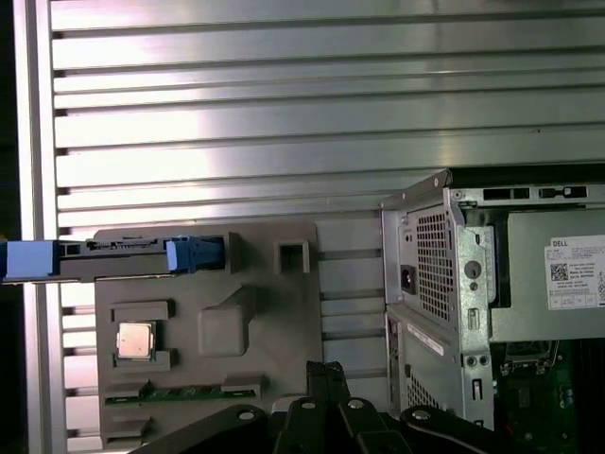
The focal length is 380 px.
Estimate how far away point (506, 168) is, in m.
0.210
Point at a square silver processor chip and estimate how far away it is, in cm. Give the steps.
Location: (135, 340)
Endpoints: (116, 341), (154, 341)
Span in pixels = 154 - 116 = 38 px
True span ≈ 3.5 cm
Distance from the camera = focal length · true span / span in pixels = 380 · 3.5 / 38 = 35.0 cm
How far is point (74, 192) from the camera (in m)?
0.372
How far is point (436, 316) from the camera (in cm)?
27.3
